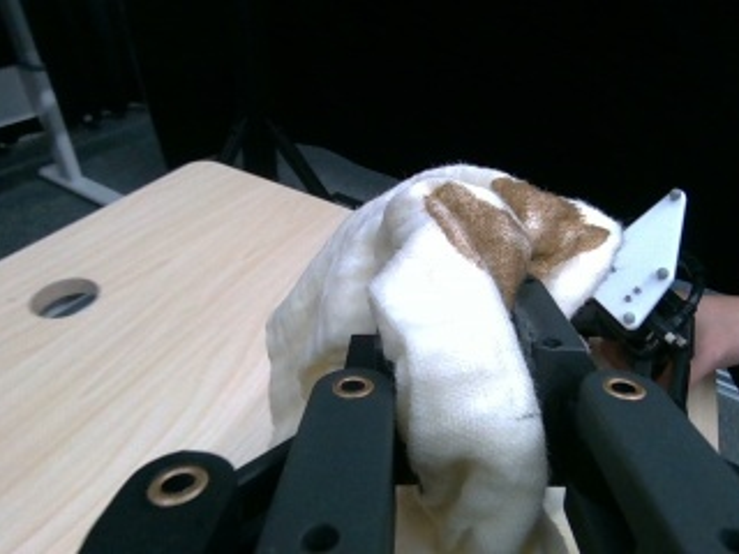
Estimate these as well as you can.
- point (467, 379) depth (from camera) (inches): 3.0
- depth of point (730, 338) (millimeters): 333
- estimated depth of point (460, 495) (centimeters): 7.8
